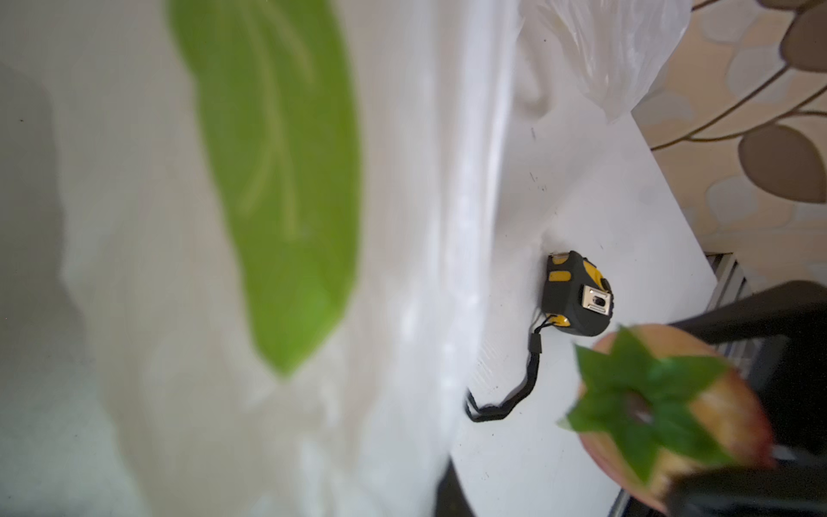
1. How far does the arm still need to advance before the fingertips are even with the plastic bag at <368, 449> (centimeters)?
5.4
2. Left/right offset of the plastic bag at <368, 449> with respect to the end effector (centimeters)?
left 2.7
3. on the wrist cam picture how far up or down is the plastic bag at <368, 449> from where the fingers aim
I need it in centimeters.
down 9.9
